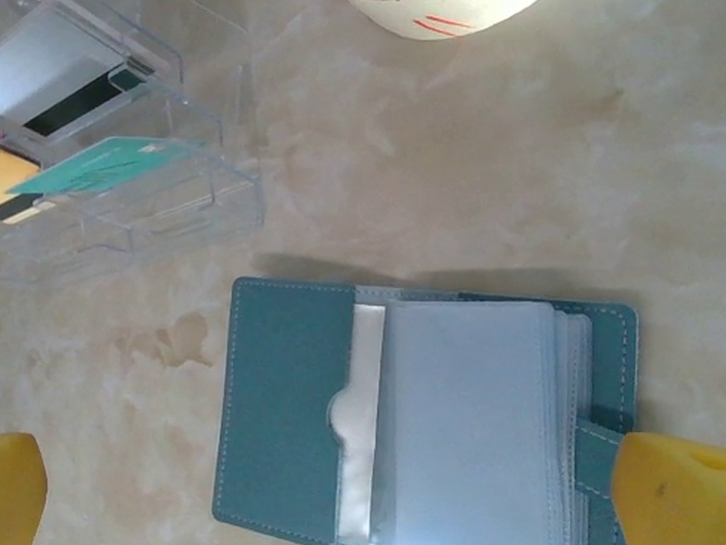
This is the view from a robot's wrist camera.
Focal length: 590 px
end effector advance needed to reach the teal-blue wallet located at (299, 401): 12.0 cm
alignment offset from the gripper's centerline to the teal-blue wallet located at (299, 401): 1.2 cm left, then 9.1 cm down
